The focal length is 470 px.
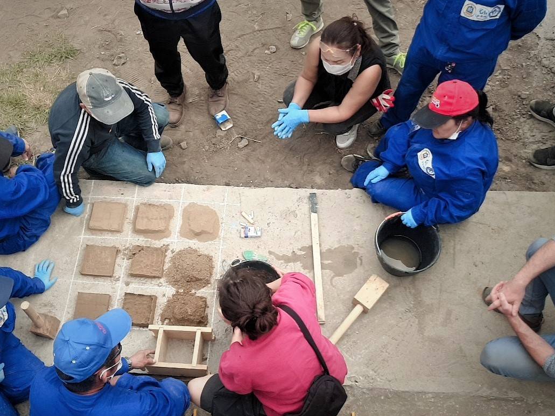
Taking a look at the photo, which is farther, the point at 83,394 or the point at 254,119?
the point at 254,119

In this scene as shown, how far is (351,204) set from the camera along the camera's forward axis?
3.54m

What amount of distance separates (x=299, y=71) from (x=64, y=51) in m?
2.31

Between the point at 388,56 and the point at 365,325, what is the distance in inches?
100

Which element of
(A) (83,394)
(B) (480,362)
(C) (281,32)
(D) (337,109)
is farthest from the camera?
(C) (281,32)

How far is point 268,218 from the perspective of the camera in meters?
3.48

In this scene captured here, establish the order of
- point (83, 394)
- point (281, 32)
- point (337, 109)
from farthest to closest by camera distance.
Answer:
point (281, 32), point (337, 109), point (83, 394)

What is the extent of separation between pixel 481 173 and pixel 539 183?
1191mm

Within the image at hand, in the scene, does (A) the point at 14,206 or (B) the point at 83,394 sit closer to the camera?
(B) the point at 83,394

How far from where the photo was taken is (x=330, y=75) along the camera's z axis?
11.8ft

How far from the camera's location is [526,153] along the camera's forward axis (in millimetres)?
3987

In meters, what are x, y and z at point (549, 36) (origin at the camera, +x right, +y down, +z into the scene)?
(2.55, -1.61, 4.54)

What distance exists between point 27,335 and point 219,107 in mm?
2364

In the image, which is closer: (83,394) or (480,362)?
(83,394)

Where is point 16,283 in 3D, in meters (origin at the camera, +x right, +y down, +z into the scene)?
(-1.64, 0.47, 2.89)

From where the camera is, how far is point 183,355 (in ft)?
9.98

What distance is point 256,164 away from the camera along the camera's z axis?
4005mm

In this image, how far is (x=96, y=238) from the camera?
3.41m

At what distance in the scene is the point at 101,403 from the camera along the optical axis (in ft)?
7.34

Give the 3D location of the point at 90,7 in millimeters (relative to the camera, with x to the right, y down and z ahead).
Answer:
(-1961, -2097, 4942)

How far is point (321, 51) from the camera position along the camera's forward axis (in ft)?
11.0

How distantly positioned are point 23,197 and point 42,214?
25cm

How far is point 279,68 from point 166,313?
8.56ft
